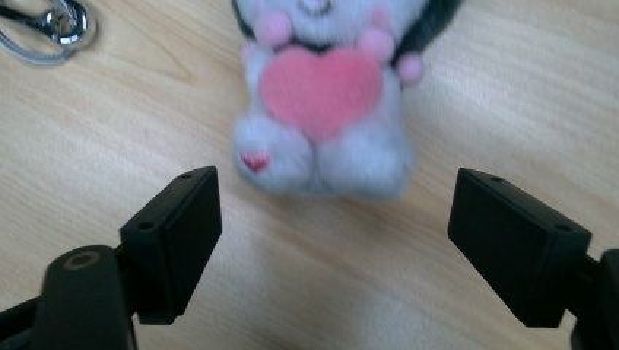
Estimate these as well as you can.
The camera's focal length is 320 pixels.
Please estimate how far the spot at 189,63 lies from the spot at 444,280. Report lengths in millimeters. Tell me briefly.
The distance is about 138 mm.
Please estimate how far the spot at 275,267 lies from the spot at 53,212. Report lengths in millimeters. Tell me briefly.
The distance is about 98 mm.
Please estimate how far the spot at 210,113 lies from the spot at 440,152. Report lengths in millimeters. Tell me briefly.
The distance is about 95 mm.
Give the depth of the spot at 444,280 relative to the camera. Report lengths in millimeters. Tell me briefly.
Close to 132 mm.
